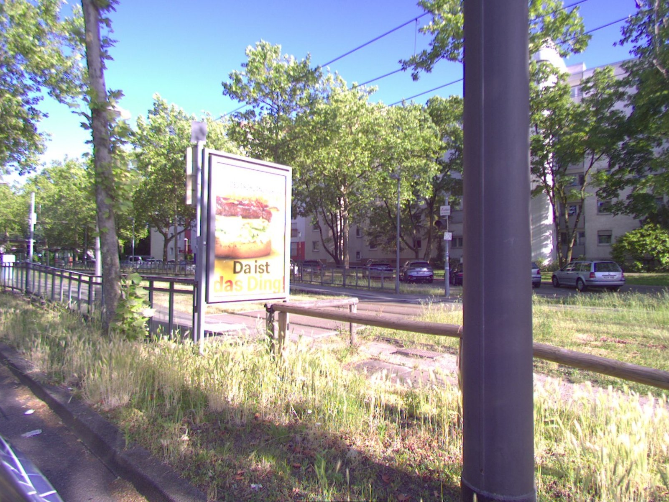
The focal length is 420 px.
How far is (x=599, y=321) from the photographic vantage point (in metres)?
9.07

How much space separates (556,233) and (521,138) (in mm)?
41482

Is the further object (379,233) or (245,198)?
(379,233)

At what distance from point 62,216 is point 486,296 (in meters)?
52.7

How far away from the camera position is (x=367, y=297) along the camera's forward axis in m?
15.3

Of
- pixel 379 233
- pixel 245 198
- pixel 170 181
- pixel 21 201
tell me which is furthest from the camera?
pixel 21 201

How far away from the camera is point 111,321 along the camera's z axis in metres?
8.71

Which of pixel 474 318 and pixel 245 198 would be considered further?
pixel 474 318

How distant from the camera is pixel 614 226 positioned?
3677 centimetres

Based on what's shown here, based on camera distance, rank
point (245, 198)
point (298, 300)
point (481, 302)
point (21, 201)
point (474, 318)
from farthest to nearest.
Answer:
point (21, 201)
point (481, 302)
point (474, 318)
point (245, 198)
point (298, 300)

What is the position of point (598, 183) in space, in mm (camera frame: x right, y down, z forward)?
(20316, -5086, 31667)

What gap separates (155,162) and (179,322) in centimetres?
2304

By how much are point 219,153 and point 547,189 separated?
3166cm

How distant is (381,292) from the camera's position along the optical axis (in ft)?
56.0

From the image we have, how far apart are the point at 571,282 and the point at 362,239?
34.2m

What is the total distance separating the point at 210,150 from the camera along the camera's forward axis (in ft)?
17.8

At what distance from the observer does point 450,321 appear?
8772 mm

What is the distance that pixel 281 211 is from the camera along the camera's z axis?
620 cm

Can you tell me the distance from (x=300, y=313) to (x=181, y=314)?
9.56 feet

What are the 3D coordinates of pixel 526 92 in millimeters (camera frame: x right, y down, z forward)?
(867, -697, 1866)

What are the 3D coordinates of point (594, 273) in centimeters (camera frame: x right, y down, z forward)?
(1180, 101, 1865)

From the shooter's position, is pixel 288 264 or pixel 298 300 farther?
pixel 288 264

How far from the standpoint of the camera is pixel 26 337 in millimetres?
6900
